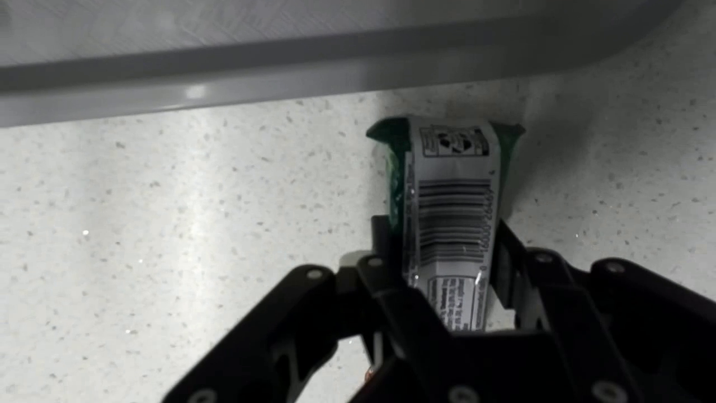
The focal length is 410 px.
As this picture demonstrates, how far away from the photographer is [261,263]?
190 millimetres

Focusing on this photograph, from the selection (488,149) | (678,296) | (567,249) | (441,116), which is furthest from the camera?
(567,249)

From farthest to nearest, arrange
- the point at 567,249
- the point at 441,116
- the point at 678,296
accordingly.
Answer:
the point at 567,249 → the point at 441,116 → the point at 678,296

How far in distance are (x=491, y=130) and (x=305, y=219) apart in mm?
88

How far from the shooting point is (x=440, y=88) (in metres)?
0.163

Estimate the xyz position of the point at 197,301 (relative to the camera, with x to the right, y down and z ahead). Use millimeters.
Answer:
(-79, 50, 197)

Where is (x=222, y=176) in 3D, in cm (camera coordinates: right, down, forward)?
(-5.9, -0.9, 17.4)

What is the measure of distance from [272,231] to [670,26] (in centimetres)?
18.1

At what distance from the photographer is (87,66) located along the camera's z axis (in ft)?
0.495

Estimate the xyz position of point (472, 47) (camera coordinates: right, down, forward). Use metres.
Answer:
(0.039, -0.053, 0.144)

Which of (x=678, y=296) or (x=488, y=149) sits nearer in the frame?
(x=678, y=296)

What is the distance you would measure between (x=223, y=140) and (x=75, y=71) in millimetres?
56

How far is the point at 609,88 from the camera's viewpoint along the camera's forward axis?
0.166 m

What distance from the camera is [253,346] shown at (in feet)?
0.298

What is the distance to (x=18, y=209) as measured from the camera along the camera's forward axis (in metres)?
0.176

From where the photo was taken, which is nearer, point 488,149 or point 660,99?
point 488,149

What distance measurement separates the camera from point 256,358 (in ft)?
0.286

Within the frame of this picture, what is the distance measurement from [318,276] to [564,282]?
6.7 cm

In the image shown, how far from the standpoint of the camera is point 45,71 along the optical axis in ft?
0.492

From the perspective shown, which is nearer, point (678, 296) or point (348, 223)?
point (678, 296)

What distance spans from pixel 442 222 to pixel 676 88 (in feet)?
0.380

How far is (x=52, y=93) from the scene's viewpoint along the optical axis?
0.143 m

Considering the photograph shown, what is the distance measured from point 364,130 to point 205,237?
0.284 feet
